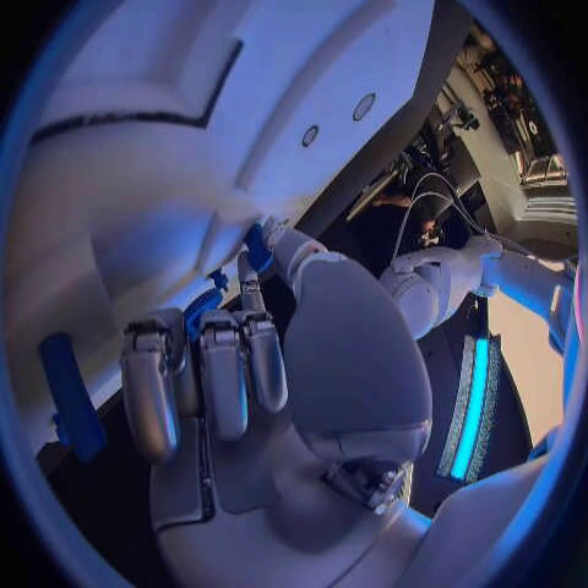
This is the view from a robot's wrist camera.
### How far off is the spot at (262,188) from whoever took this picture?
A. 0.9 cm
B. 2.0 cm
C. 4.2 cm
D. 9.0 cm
D. 9.0 cm

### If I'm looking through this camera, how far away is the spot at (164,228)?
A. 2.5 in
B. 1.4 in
A. 2.5 in

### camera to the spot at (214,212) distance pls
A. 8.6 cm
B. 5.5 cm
A. 8.6 cm

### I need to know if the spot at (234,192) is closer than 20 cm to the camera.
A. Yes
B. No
A. Yes

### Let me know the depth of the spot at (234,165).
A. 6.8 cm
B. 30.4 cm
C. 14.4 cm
A. 6.8 cm

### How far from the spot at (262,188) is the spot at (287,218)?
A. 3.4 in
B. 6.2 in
A. 3.4 in

